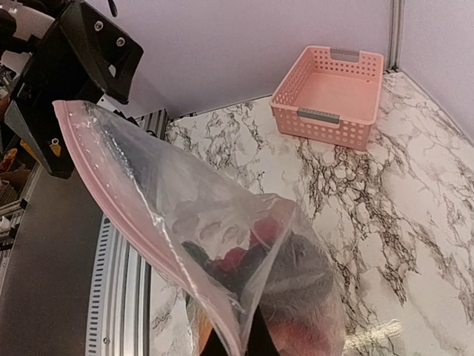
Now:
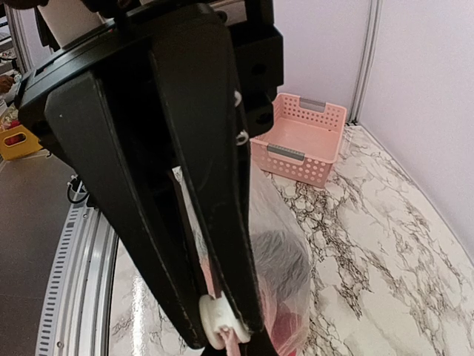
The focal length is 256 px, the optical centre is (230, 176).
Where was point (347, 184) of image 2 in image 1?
[392, 143]
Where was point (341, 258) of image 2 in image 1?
[386, 234]
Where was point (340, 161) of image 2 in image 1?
[382, 116]
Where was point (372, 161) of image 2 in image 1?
[417, 113]
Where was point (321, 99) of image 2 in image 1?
[354, 47]
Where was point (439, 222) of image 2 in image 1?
out of view
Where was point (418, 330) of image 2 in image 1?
[466, 317]
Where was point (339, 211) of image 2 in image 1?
[384, 177]
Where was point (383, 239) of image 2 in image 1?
[433, 208]
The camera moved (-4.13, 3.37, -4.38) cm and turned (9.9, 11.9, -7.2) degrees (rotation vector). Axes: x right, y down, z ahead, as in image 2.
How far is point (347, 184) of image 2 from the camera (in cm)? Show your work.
In image 1: (392, 143)
Lens distortion: too large to triangulate
Depth ~ 55.1 cm
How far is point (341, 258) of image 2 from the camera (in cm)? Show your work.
In image 1: (386, 234)
Lens distortion: too large to triangulate
Depth ~ 40.8 cm
